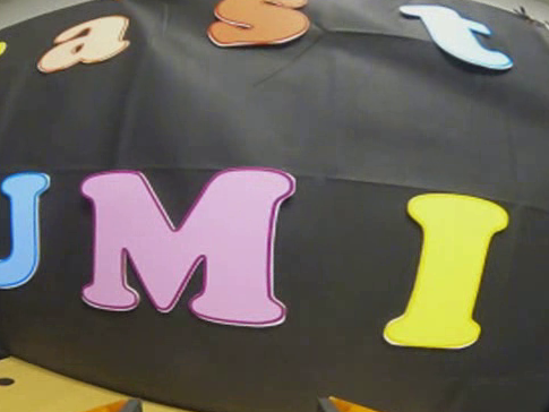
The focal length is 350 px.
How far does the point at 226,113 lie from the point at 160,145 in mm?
127

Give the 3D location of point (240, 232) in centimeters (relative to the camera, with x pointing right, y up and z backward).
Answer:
(-5.3, -4.7, -53.2)

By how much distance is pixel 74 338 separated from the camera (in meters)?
0.577

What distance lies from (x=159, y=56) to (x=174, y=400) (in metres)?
0.774

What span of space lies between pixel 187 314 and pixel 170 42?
1.938 ft

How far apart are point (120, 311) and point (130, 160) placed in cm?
31.7

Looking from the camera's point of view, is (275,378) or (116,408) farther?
(275,378)

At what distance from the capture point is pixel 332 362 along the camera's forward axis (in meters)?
0.512

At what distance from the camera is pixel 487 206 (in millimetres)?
479

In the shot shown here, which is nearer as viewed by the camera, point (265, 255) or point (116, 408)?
point (116, 408)

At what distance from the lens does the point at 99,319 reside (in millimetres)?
566

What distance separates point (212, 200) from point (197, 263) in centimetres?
11.7

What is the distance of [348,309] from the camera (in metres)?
0.508

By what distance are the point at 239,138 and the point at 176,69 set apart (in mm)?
206

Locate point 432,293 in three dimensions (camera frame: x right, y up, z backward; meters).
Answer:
(0.259, -0.140, -0.489)

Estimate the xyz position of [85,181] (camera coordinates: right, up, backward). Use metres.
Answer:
(-0.342, 0.071, -0.567)

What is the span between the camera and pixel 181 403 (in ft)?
1.812

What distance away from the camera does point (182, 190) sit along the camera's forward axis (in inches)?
21.46

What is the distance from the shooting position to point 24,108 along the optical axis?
23.49 inches

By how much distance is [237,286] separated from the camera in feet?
1.744
